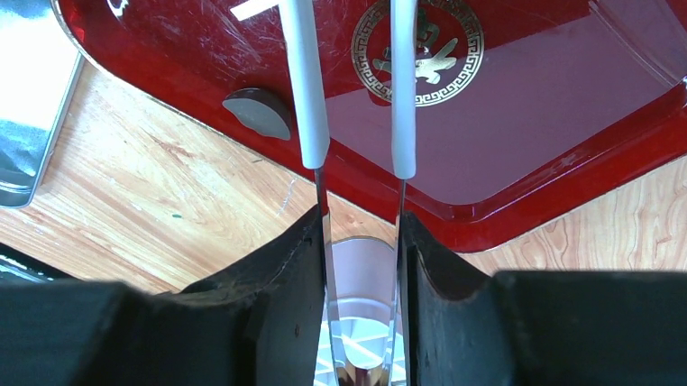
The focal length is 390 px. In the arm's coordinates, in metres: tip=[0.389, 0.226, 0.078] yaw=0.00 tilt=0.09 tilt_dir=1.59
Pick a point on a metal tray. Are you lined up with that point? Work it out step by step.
Metal tray: pixel (41, 60)
Where the gripper would land: (367, 120)
Offset right in the picture ≈ -0.146 m
Offset up in the picture ≈ 0.032 m
Picture right, in the arm's axes = (cos(yaw), sin(yaw)) = (cos(0.00), sin(0.00)) = (1.000, 0.000)
Picture up, in the arm's axes = (-sin(yaw), cos(yaw)) = (0.000, 1.000)
Move = offset right × picture right + offset up × picture up = -0.146 × (1.000, 0.000) + 0.032 × (0.000, 1.000) = (-0.146, 0.032) m
Target = tip + move = (0.389, 0.226) + (-0.146, 0.032) = (0.243, 0.258) m
Length of the move = √((-0.146)² + 0.032²) = 0.149 m
Lined up (within 0.02 m)? 0.149 ≥ 0.02, so no
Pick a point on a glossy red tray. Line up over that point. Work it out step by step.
Glossy red tray: pixel (588, 74)
Where the gripper would land: (367, 120)
Offset right in the picture ≈ 0.098 m
Offset up in the picture ≈ 0.027 m
Picture right, in the arm's axes = (cos(yaw), sin(yaw)) = (cos(0.00), sin(0.00)) = (1.000, 0.000)
Picture up, in the arm's axes = (-sin(yaw), cos(yaw)) = (0.000, 1.000)
Move = offset right × picture right + offset up × picture up = 0.098 × (1.000, 0.000) + 0.027 × (0.000, 1.000) = (0.098, 0.027) m
Target = tip + move = (0.389, 0.226) + (0.098, 0.027) = (0.487, 0.253) m
Length of the move = √(0.098² + 0.027²) = 0.102 m
Lined up before the move (within 0.02 m)? 0.102 ≥ 0.02, so no
